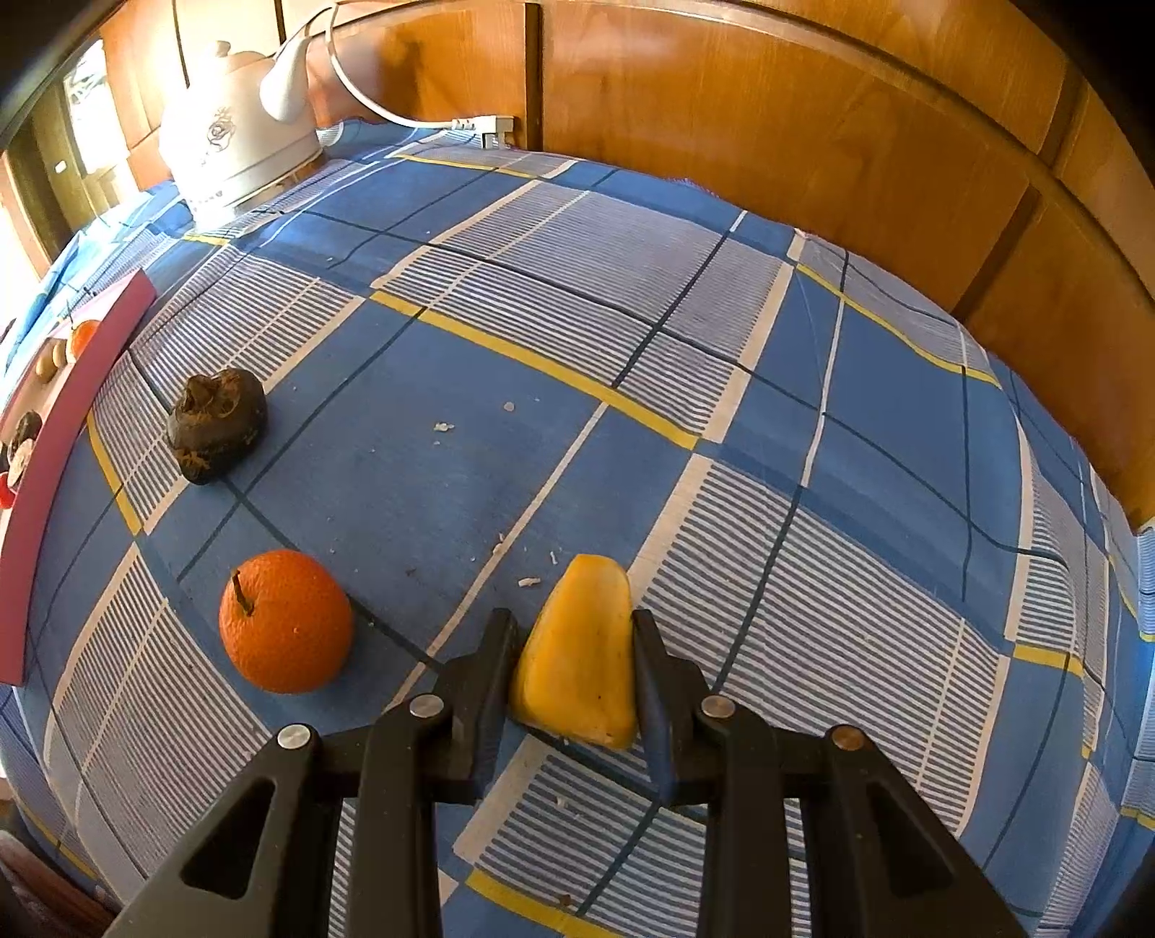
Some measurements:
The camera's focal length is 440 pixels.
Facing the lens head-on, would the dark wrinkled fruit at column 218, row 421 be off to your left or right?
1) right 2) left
1

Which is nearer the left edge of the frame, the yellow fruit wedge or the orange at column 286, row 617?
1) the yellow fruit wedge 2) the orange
2

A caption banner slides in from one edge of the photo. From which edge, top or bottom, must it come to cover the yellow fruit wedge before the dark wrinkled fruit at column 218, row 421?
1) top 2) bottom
2

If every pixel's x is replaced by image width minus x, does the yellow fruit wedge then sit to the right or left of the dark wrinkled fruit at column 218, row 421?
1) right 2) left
2

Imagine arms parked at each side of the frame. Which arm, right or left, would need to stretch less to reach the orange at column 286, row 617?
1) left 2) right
1

